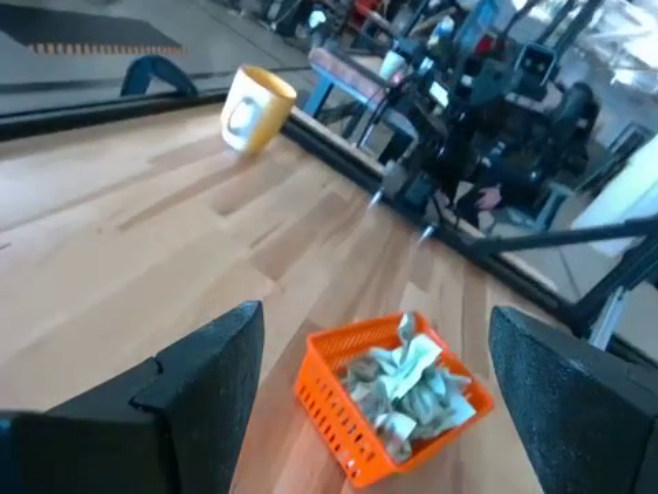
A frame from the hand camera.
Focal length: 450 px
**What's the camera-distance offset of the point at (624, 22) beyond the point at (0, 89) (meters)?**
0.62 m

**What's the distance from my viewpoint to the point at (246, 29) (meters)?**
5.28 m

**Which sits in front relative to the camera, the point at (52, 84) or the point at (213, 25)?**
the point at (52, 84)

